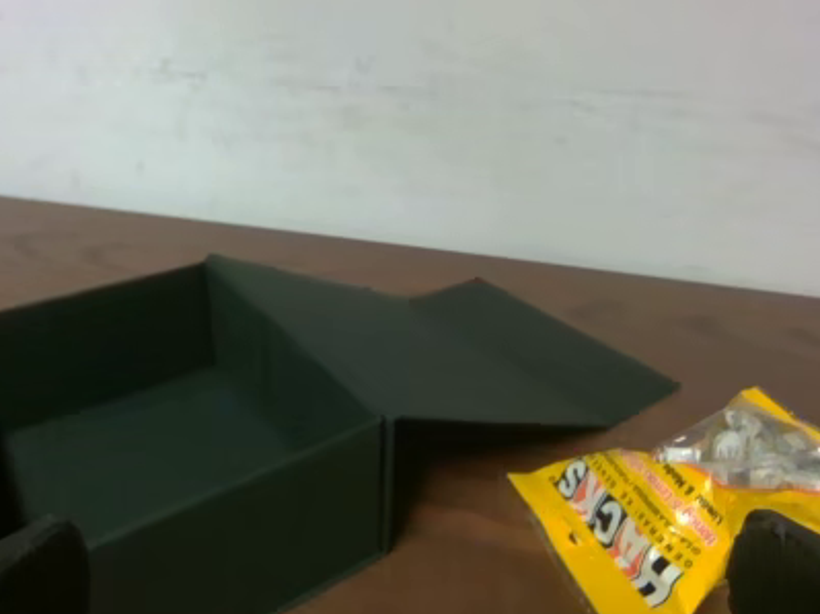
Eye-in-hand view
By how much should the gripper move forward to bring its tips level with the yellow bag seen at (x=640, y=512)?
about 16.0 centimeters
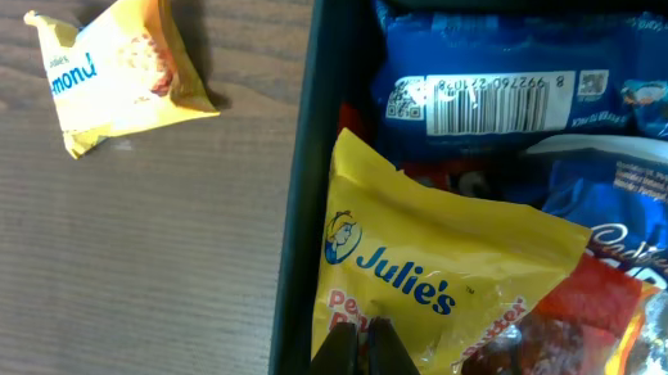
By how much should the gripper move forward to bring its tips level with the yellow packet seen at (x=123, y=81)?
about 9.7 centimeters
